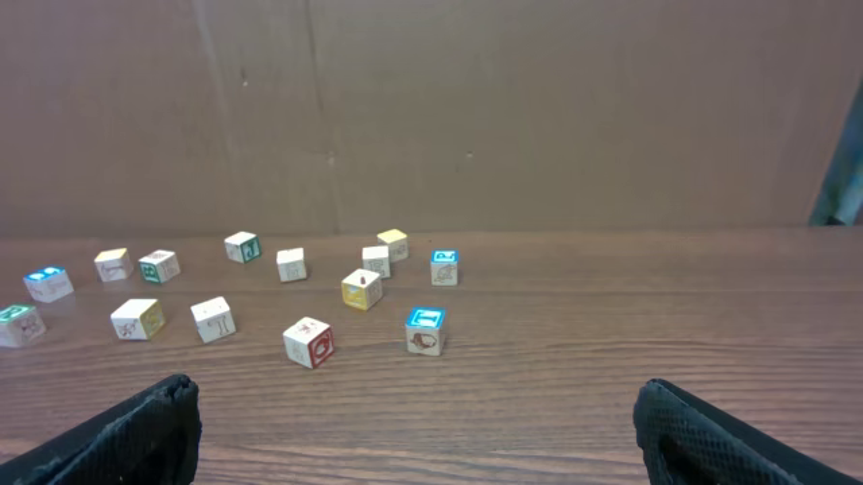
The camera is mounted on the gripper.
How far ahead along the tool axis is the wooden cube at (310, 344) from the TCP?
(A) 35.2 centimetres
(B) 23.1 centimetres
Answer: B
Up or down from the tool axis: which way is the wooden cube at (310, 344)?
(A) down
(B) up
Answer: A
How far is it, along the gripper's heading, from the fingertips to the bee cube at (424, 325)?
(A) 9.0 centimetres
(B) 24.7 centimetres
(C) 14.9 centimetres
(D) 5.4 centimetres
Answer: B
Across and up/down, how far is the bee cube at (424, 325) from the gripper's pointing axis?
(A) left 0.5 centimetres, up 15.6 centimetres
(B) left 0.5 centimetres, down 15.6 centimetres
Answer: B
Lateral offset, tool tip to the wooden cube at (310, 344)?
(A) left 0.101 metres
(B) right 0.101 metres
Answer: A
